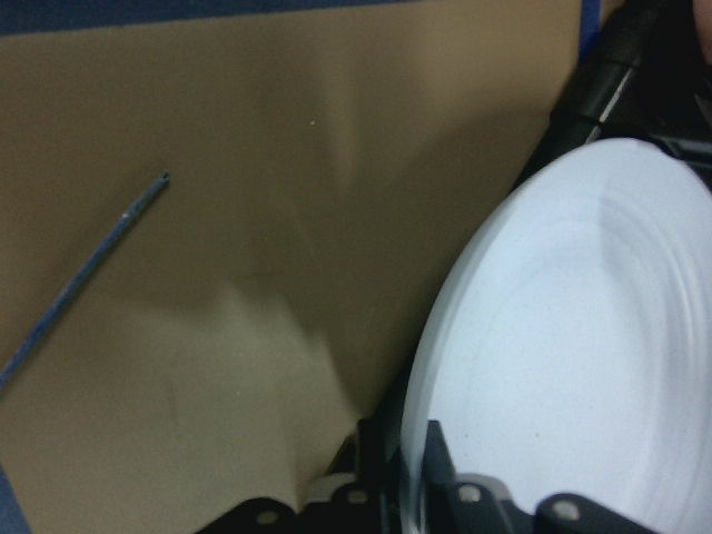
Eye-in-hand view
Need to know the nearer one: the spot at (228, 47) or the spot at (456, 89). spot at (228, 47)
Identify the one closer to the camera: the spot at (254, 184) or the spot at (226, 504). spot at (254, 184)
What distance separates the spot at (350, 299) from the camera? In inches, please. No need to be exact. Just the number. 8
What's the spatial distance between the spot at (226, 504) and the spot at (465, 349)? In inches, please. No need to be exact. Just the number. 4
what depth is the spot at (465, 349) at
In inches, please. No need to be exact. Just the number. 7
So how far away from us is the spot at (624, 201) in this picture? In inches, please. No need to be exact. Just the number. 8
